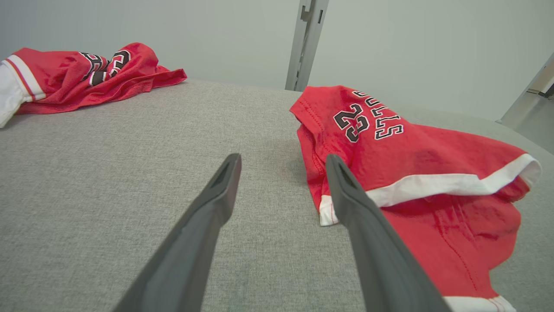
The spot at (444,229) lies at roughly 18.8 centimetres from the camera.
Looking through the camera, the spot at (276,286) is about 15.1 centimetres away.
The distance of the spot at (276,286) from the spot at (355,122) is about 15.7 centimetres.
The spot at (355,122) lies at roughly 20.7 centimetres from the camera.
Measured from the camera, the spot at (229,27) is 59.8 centimetres away.
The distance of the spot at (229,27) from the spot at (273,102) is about 38.3 centimetres.
